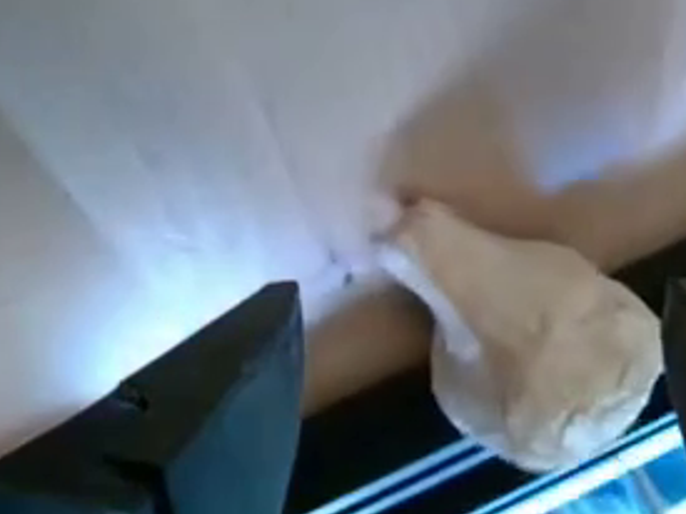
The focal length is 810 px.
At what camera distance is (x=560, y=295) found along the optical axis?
14.4cm

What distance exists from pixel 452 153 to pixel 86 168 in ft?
0.189

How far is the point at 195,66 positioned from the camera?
102 mm

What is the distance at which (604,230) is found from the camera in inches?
6.71

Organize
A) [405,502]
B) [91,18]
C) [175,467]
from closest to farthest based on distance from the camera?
1. [175,467]
2. [91,18]
3. [405,502]

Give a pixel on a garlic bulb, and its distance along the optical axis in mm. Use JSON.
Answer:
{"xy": [537, 353], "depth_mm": 144}

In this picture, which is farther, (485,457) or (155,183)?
(485,457)

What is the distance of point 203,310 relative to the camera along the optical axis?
14.2 cm

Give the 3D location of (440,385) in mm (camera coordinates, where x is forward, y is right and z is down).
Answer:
(160, 19, 25)

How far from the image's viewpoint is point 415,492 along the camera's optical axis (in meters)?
0.194

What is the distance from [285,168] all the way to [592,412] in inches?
2.85

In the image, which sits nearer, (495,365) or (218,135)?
(218,135)

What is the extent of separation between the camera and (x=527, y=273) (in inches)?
5.69

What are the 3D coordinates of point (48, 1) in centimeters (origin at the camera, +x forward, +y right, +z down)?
(8.9, -3.2, -2.8)

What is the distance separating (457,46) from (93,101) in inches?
1.99

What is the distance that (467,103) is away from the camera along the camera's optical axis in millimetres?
125

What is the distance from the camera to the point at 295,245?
13.7 centimetres

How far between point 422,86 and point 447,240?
33 millimetres
